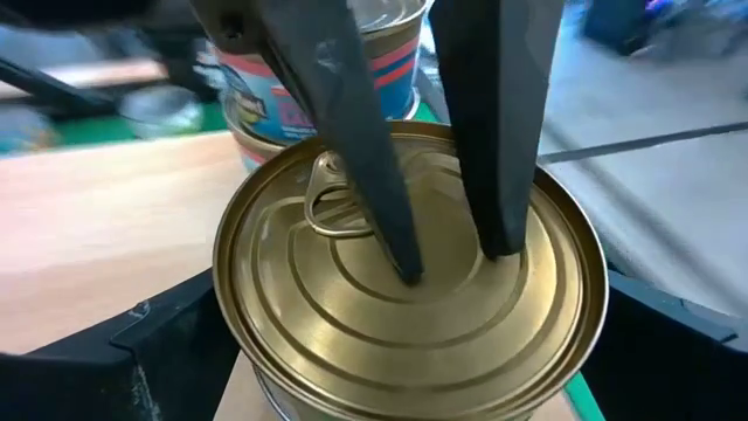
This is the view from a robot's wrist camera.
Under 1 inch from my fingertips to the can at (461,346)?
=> no
